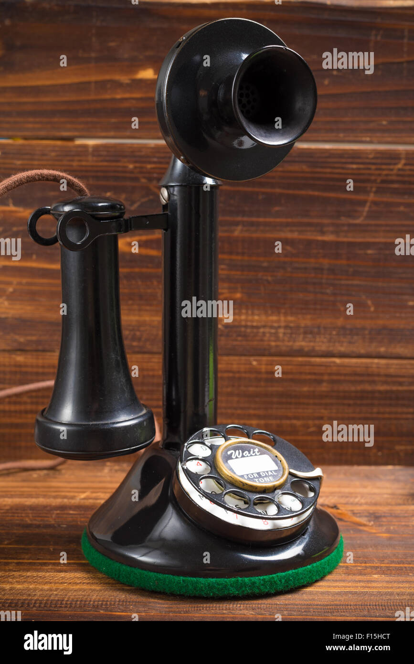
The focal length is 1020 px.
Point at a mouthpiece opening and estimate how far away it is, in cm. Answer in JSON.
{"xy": [274, 96], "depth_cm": 49.3}
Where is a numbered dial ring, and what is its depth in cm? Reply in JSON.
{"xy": [246, 485], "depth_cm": 51.6}
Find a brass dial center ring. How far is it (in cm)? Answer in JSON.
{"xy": [250, 465], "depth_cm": 53.1}
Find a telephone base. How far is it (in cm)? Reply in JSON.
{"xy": [192, 548], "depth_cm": 50.1}
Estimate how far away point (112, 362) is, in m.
0.53
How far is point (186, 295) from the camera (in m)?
0.55
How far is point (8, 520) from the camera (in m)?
0.60
